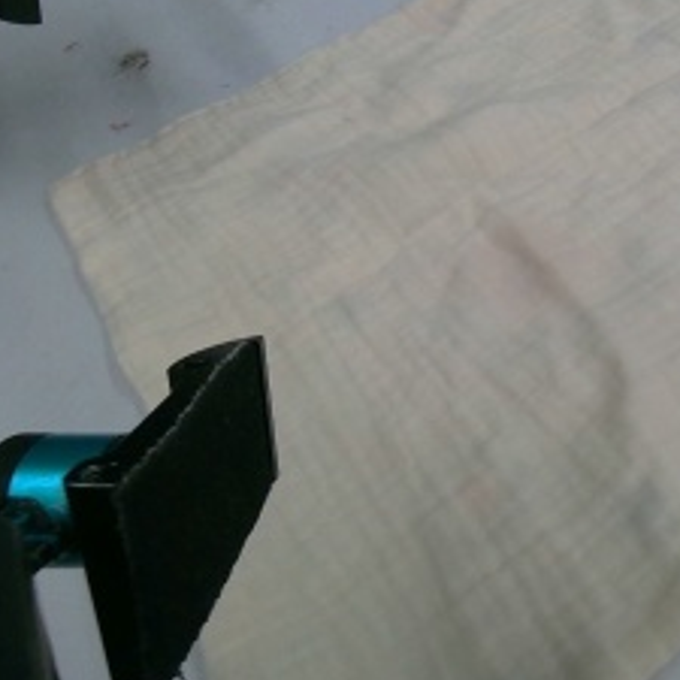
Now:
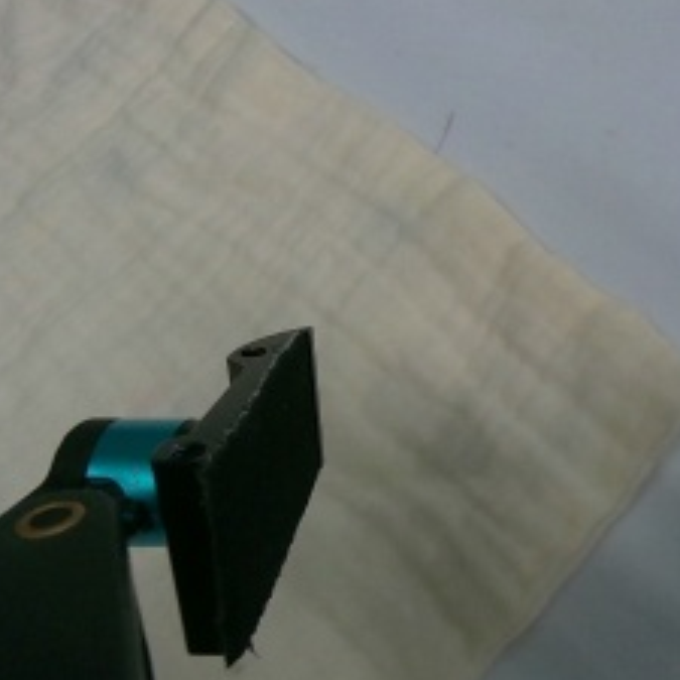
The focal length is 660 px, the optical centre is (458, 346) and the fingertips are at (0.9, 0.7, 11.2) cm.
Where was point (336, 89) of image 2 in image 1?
out of view
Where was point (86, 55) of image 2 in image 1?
[663, 31]
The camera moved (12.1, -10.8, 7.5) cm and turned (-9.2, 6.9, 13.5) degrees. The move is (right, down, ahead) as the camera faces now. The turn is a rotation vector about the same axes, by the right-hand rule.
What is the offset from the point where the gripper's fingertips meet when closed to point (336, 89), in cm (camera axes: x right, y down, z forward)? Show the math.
In image 1: out of view, so can't triangulate
Estimated depth ~ 16.1 cm
Right of the camera = (x - centre x) * depth / focal length = (336 - 458) * 16.1 / 660 = -3.0 cm
Down from the camera = (y - centre y) * depth / focal length = (89 - 346) * 16.1 / 660 = -6.3 cm
From the fingertips = (right, down, depth) - fingertips = (-3.0, -6.3, 16.1) - (0.9, 0.7, 11.2) = (-3.9, -7.0, 4.9) cm
Between the fingers? no
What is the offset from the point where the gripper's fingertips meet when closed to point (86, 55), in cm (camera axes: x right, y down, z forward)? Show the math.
In image 1: (663, 31)
Lens distortion: small
Corrected for the turn = (663, 31) rotated by (9.2, -6.9, -13.5) degrees = (498, -135)
Disparity in x = 498 - 86 = 412 px
Pixels from centre = 498 - 458 = 40 px
Depth = (focal length * move right - pixels from centre * move ahead) / disparity = (660 * 12.1 - 40 * 7.5) / 412 = (7986 - 300) / 412 = 7686 / 412 = 18.7 cm
Right of the camera ~ -10.7 cm
Down from the camera ~ -8.3 cm
From the fingertips = (right, down, depth) - fingertips = (-10.7, -8.3, 18.7) - (0.9, 0.7, 11.2) = (-11.6, -9.0, 7.5) cm
Between the fingers? no
